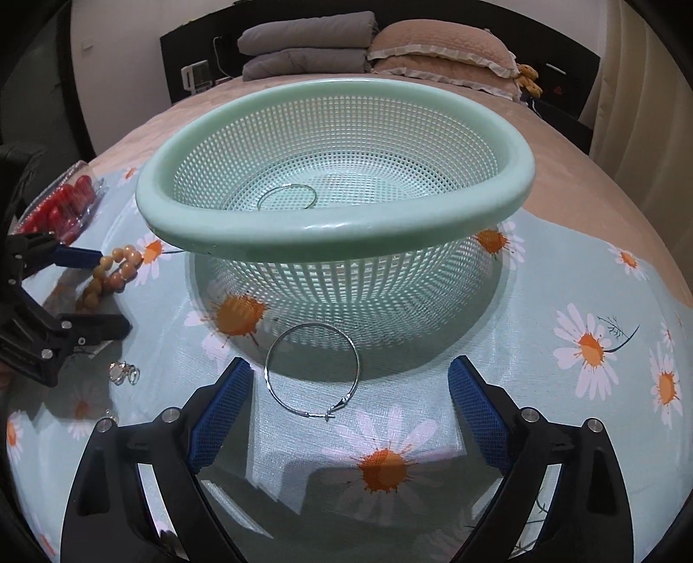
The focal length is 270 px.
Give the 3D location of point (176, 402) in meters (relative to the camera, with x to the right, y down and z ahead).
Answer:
(-0.082, 0.055, 0.102)

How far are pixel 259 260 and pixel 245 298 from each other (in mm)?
81

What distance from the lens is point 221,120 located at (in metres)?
0.152

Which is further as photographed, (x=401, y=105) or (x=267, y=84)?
(x=267, y=84)

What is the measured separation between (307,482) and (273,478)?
0.014 metres

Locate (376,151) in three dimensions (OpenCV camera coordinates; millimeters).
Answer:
(27, -120, 210)

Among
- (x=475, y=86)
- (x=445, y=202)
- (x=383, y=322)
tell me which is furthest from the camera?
(x=475, y=86)

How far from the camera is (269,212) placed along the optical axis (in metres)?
0.061

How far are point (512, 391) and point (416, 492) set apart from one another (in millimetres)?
62

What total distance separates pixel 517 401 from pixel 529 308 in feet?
0.176

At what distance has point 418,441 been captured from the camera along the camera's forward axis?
0.309ft

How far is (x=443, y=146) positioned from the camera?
0.167 metres

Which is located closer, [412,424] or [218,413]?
[218,413]

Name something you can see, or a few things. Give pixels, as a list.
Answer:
- thin silver hoop [312,370]
- mint mesh basket [333,225]

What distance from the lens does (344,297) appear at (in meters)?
0.116

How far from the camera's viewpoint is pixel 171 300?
0.137 meters

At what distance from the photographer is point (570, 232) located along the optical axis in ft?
0.553

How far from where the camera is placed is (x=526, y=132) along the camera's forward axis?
0.386 m
